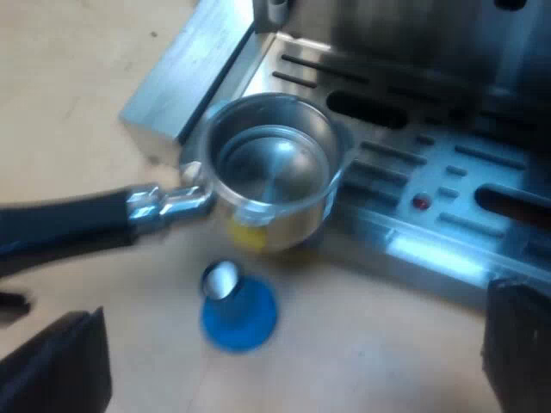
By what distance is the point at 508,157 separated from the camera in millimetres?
324

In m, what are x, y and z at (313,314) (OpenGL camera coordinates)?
(0.020, -0.065, -0.349)

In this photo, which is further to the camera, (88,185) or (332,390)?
(88,185)

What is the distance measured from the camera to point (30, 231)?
0.212m

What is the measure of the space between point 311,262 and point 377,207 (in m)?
0.072

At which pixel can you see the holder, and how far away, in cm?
(274,172), 23.3 cm

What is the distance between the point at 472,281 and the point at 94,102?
1.111ft

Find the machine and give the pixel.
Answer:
(430,172)

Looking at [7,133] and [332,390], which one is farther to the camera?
[7,133]

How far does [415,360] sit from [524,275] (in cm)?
8.6

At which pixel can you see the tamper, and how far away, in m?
[239,311], 0.312 m

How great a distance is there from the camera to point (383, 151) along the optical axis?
336mm

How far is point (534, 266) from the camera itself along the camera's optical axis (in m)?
0.290

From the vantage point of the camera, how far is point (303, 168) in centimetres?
23.3

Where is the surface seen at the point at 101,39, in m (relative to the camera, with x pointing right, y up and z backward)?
(-0.167, 0.163, -0.487)

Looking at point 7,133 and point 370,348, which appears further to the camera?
point 7,133

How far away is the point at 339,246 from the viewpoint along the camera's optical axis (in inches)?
13.08

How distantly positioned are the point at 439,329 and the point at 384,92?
0.159 meters

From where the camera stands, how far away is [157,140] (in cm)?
37.9

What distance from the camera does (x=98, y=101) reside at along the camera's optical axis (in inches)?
17.88
